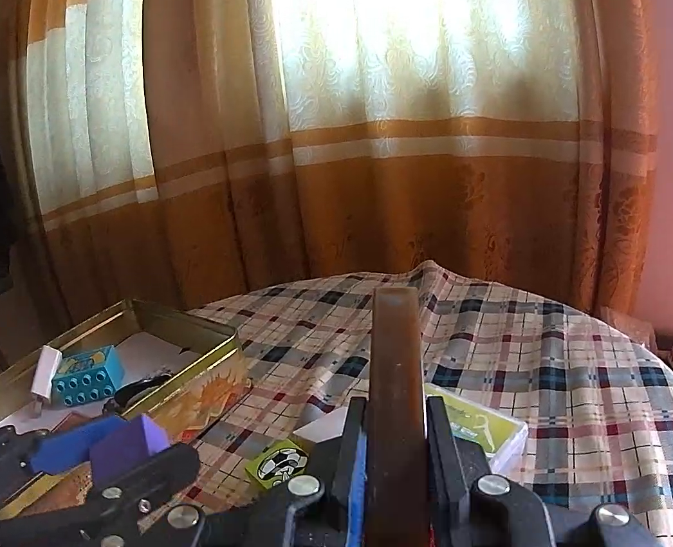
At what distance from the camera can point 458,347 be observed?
312 mm

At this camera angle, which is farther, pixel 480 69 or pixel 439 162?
pixel 439 162

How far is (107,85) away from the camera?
898 mm

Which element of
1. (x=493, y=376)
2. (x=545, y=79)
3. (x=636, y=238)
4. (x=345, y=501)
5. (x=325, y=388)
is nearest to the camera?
(x=345, y=501)

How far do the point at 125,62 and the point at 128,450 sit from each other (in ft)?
3.382

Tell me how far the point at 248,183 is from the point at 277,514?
0.793 m

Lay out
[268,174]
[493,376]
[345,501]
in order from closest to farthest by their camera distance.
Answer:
[345,501] → [493,376] → [268,174]

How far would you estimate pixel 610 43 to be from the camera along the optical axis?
1.327ft

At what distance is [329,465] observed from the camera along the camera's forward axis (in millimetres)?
85

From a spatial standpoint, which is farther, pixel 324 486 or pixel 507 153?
pixel 507 153

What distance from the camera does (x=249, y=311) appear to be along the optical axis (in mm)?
445

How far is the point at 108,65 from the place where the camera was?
87.8 cm

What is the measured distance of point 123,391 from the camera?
241 millimetres

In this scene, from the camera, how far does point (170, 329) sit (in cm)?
37.9

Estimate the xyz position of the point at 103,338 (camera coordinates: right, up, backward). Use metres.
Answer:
(-0.259, -0.064, -0.375)

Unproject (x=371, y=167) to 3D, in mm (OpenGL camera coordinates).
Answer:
(59, 188, -684)

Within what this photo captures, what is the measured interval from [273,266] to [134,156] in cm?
48.9

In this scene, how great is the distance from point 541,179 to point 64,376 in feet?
2.254

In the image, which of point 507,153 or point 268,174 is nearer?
point 507,153

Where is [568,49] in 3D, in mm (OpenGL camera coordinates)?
(330, 350, -450)

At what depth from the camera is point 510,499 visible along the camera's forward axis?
6.3cm

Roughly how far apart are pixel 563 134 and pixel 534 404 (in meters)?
0.470

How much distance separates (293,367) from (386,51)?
534mm
